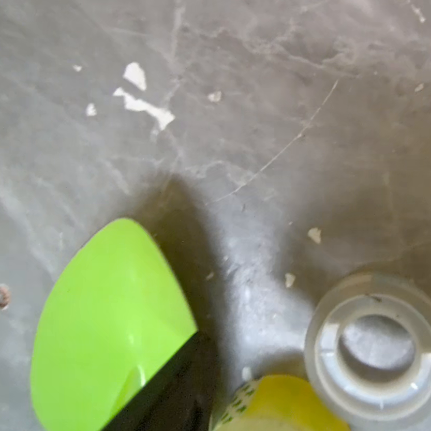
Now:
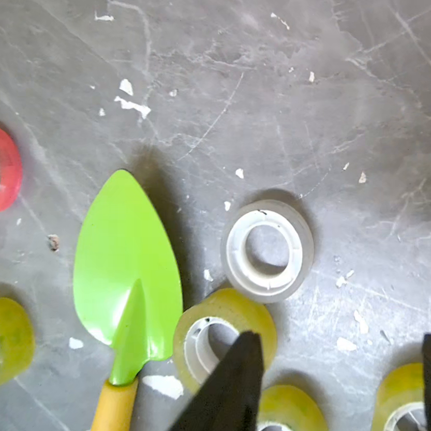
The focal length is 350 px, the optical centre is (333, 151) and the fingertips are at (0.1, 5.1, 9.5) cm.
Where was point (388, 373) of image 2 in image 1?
out of view
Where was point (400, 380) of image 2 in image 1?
out of view
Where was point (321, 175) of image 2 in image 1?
out of view
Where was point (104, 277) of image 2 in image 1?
[82, 365]
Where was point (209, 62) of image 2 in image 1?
[280, 56]
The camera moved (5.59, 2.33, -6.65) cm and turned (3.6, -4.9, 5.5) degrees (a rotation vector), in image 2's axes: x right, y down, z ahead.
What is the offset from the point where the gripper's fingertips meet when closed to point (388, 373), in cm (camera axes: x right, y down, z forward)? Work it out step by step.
Same point in image 1: out of view, so can't triangulate
Depth ≈ 17.1 cm
Right of the camera ≈ 2.7 cm
Down from the camera ≈ 10.1 cm
Offset = (right, down, depth) - fingertips = (2.7, 10.1, 17.1) - (0.1, 5.1, 9.5) = (2.6, 5.0, 7.6) cm
Is that point where the fingertips would close? no
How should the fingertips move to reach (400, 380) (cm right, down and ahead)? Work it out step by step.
Same point in image 1: out of view, so can't triangulate
Depth ≈ 16.3 cm
Right of the camera ≈ 3.1 cm
Down from the camera ≈ 9.9 cm
Offset = (right, down, depth) - fingertips = (3.1, 9.9, 16.3) - (0.1, 5.1, 9.5) = (3.0, 4.8, 6.8) cm
Is that point where the fingertips would close? no
